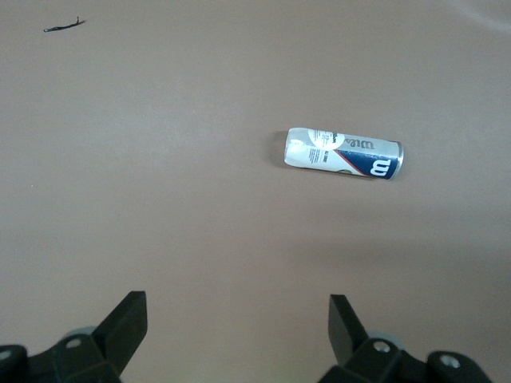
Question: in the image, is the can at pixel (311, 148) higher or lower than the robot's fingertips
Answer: Higher

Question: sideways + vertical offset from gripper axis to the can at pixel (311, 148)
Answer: Right: 10.9 centimeters and up: 11.3 centimeters

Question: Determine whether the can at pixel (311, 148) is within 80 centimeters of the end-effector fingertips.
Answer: Yes

